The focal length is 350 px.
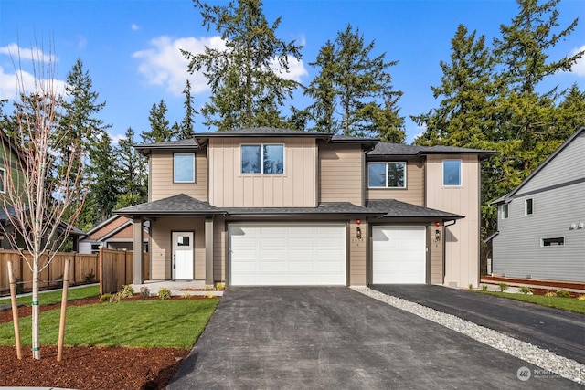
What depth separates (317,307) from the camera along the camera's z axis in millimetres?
8492

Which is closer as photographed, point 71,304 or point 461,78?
point 71,304

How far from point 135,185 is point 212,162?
2893 centimetres

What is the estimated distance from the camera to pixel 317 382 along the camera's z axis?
4094 millimetres

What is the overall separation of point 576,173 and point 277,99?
18277 mm

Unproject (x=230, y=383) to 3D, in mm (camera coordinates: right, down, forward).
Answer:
(-714, 2179, 4043)

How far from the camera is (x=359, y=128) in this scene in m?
28.9

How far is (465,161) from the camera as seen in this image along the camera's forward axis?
14.0m

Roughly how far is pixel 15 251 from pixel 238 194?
738 cm

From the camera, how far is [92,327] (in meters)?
6.23

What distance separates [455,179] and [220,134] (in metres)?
9.36

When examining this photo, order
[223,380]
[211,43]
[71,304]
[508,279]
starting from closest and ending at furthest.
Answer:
[223,380] < [71,304] < [508,279] < [211,43]

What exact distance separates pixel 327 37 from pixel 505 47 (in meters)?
14.5

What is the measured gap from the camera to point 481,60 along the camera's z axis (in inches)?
1093

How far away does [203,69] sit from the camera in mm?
25078

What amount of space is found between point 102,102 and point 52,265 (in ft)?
90.9

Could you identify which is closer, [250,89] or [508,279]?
[508,279]

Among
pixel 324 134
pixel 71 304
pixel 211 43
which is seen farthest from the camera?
pixel 211 43

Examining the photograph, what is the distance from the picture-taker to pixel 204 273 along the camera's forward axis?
44.1ft

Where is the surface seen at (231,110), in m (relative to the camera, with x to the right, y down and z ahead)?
(-4.40, -6.08, 25.27)

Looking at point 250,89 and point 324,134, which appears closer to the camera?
point 324,134

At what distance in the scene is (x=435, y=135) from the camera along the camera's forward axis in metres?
27.6

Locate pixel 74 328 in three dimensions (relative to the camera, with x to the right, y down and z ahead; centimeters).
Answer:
(-385, 236, 617)
